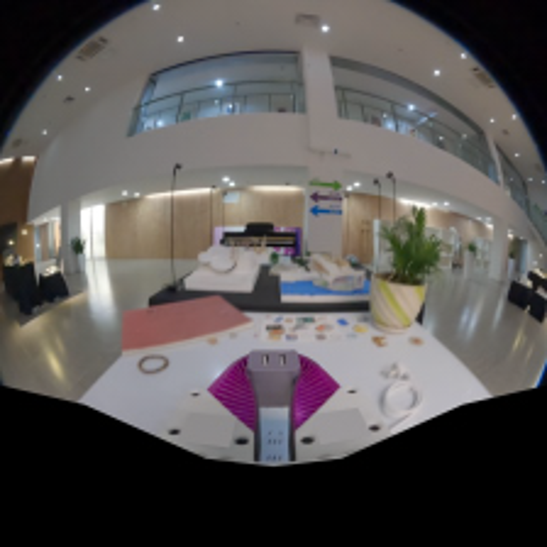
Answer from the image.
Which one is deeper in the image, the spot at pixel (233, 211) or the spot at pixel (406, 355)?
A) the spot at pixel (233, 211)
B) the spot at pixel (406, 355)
A) the spot at pixel (233, 211)
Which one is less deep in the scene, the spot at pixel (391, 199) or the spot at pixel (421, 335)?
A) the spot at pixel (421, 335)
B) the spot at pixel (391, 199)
A) the spot at pixel (421, 335)
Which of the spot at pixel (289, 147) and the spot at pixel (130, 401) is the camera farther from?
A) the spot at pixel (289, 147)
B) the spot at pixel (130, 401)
A) the spot at pixel (289, 147)
